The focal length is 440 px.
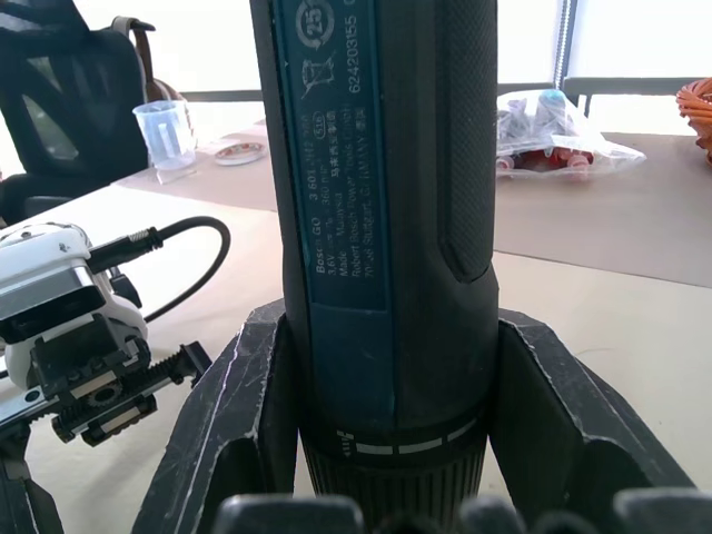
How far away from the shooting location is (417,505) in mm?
77

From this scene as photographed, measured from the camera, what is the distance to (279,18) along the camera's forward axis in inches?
2.32

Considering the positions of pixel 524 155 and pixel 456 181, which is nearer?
pixel 456 181

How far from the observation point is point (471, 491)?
84 millimetres

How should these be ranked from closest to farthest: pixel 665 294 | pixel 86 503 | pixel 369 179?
pixel 369 179 < pixel 86 503 < pixel 665 294

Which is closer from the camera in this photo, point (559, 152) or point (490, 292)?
point (490, 292)

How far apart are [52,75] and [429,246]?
135.5cm

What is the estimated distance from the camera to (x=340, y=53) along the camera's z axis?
0.187 feet

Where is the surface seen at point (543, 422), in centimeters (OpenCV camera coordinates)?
(2.7, 2.4, 6.3)

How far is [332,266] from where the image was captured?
0.065 metres

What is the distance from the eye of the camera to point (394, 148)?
0.192 feet

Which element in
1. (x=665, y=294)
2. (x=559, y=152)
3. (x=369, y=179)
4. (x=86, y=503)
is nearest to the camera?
(x=369, y=179)

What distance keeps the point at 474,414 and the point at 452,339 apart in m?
0.017

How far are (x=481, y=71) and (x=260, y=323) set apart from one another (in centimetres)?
5.4

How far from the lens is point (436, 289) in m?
0.064

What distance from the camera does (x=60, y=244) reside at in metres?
0.173

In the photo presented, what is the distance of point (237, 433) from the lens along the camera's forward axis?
2.25 inches

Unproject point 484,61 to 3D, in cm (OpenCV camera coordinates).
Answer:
(1.8, -2.8, 6.1)

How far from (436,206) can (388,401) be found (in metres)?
0.031

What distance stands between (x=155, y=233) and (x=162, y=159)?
579 millimetres

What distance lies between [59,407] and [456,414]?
0.198 metres

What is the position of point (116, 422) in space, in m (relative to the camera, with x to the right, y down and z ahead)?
(-0.121, 0.081, 0.217)

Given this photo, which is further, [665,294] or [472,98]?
[665,294]
